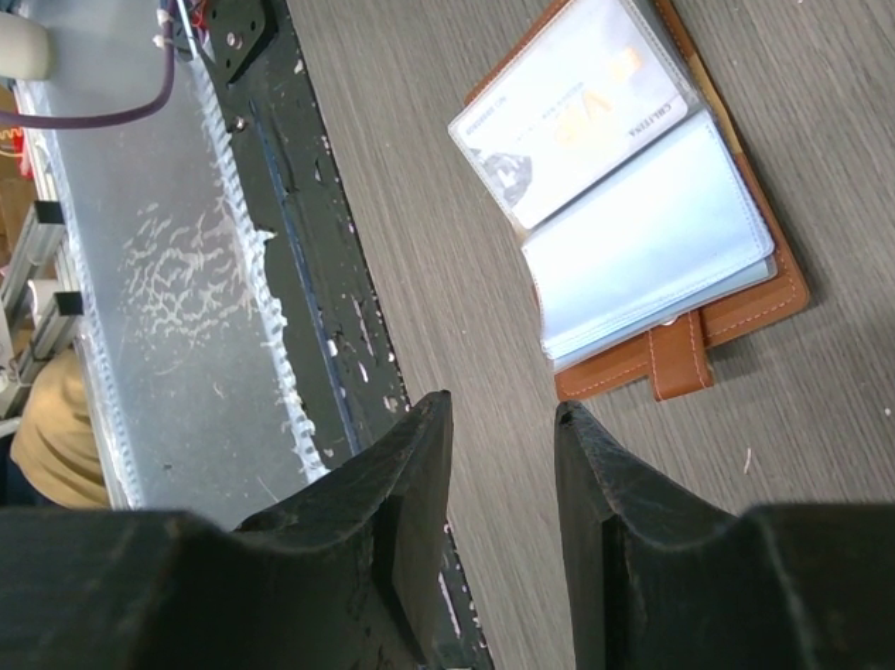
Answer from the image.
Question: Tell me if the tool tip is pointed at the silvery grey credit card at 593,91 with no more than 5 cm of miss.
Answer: yes

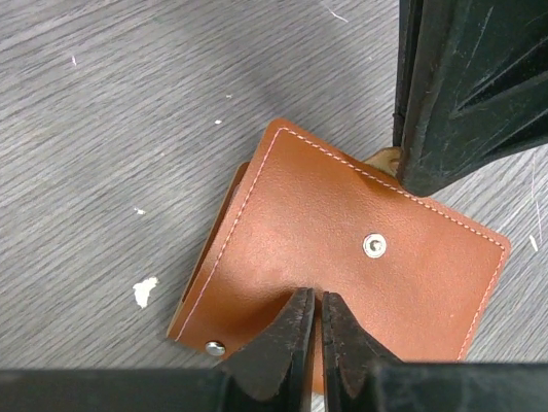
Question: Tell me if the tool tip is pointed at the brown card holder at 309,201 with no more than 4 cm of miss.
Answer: yes

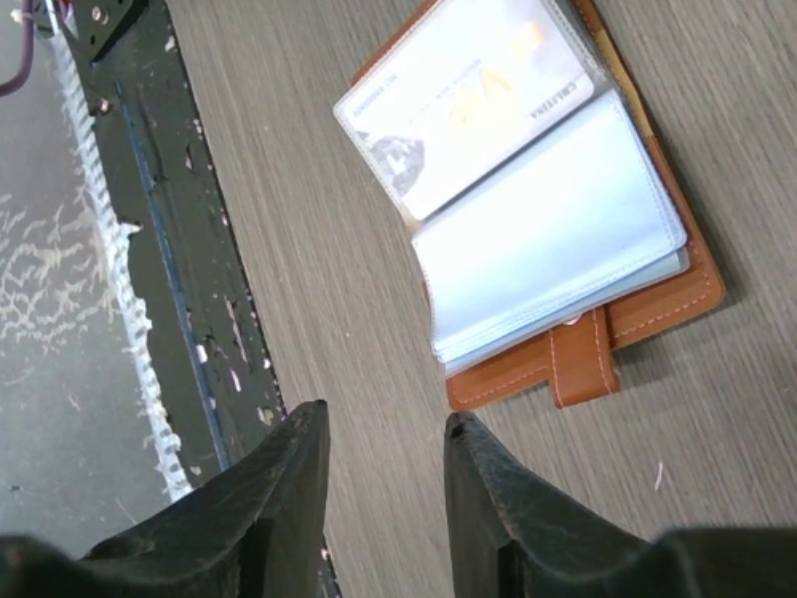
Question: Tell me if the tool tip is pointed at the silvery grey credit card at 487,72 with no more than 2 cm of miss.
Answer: no

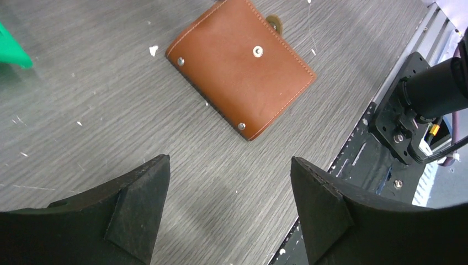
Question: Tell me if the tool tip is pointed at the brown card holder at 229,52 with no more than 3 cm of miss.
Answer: yes

